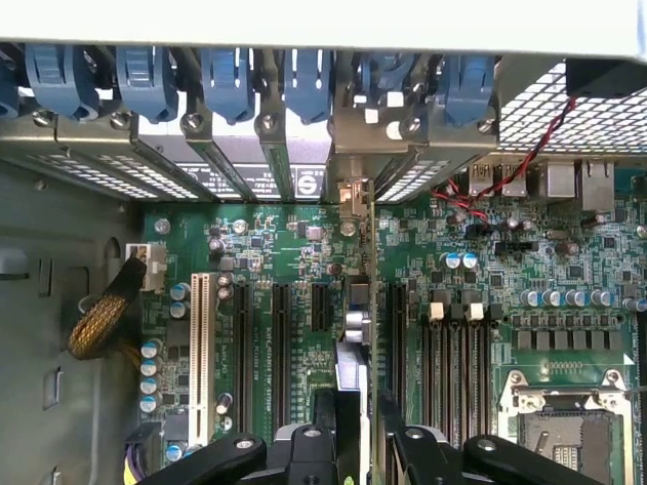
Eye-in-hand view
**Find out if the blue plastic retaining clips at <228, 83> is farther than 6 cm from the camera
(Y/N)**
Y

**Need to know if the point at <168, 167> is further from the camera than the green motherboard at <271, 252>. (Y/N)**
N

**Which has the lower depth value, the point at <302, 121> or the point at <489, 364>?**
the point at <302, 121>

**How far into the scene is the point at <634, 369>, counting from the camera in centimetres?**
22.5 cm

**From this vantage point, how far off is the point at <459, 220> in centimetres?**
21.6 cm

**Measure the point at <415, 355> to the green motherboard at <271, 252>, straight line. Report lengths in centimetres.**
9.6 cm

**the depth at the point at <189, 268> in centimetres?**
21.7 cm

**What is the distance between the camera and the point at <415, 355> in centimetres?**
21.8 cm

